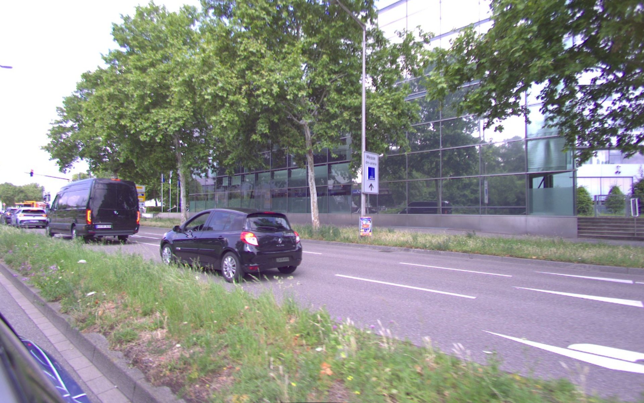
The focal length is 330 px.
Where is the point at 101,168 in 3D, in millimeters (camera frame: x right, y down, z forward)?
(-25532, -3729, 39676)

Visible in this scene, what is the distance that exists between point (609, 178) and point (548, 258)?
11.1 m

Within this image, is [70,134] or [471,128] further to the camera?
[70,134]

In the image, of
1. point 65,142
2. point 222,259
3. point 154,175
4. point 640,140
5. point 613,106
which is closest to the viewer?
point 222,259

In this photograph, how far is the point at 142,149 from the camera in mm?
26396

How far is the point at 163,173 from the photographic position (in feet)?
121

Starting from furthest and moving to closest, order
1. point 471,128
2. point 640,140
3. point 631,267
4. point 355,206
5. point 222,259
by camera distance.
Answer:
point 355,206 → point 471,128 → point 640,140 → point 631,267 → point 222,259

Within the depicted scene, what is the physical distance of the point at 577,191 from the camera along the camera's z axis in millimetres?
18179

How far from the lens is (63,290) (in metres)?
5.18

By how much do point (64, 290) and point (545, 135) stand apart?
2253 centimetres

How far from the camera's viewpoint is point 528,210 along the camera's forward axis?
64.2 ft

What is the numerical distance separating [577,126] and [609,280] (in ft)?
46.2

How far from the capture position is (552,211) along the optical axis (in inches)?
741

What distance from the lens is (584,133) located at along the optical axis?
18.0 metres

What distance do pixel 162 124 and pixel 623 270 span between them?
23.1 meters

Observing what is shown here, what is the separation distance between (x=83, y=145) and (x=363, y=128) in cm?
3289

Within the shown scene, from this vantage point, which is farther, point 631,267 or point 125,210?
point 125,210

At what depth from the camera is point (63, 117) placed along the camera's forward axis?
34202mm

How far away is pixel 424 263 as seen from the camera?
10.6 m

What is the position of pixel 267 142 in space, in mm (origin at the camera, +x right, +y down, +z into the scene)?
(-2788, -3174, 18890)

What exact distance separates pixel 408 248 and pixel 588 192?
1206 centimetres

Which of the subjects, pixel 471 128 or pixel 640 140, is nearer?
pixel 640 140

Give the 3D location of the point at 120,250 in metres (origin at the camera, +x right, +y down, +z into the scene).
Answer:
(-7.70, 1.91, 13.13)
